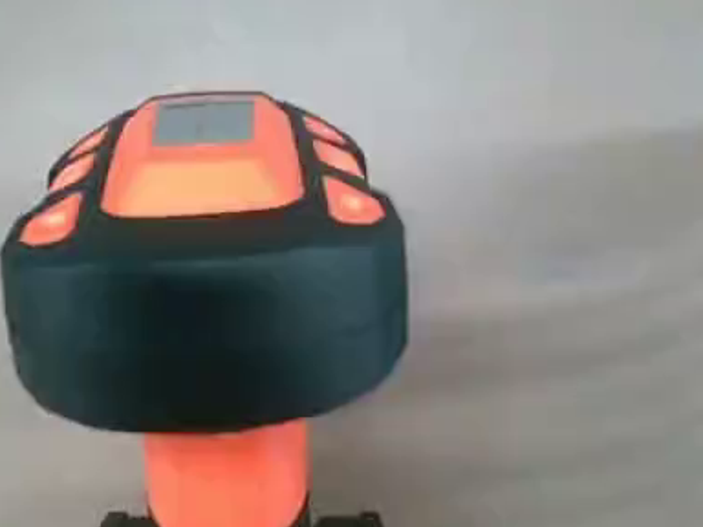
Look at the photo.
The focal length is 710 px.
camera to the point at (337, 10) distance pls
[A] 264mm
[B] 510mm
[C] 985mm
[A]
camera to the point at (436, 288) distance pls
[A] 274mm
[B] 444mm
[A]
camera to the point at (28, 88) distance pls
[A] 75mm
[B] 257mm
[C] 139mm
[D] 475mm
[B]
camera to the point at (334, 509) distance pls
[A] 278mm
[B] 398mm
[A]
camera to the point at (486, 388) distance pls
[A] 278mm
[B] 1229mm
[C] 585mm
[A]
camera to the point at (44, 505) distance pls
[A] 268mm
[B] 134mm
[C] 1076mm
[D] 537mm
[A]
